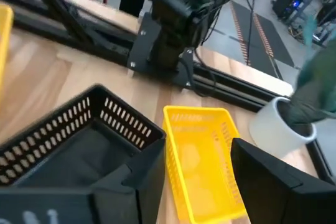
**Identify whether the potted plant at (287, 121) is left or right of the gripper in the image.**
right

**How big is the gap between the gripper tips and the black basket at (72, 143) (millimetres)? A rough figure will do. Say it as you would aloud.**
two hundred three millimetres

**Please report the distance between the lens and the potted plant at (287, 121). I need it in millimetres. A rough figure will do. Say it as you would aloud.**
three hundred seventy-eight millimetres

